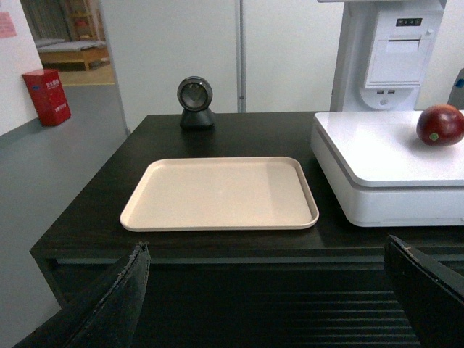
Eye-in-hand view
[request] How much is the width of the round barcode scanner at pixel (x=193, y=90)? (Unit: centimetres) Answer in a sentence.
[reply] Width-wise, the round barcode scanner at pixel (x=193, y=90) comes in at 7.6 cm.
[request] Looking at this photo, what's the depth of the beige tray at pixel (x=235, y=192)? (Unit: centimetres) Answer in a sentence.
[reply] The beige tray at pixel (x=235, y=192) appears at a camera distance of 51.3 cm.
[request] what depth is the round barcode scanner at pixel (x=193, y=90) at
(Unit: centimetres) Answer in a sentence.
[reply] Looking through the camera, the round barcode scanner at pixel (x=193, y=90) is about 74.3 cm away.
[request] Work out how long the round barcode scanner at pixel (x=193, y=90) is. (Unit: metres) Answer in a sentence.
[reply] The actual length of the round barcode scanner at pixel (x=193, y=90) is close to 0.132 m.
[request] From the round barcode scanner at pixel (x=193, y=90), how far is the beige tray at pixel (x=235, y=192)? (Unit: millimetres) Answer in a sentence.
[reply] As the crow flies, the round barcode scanner at pixel (x=193, y=90) to the beige tray at pixel (x=235, y=192) is 356 mm.
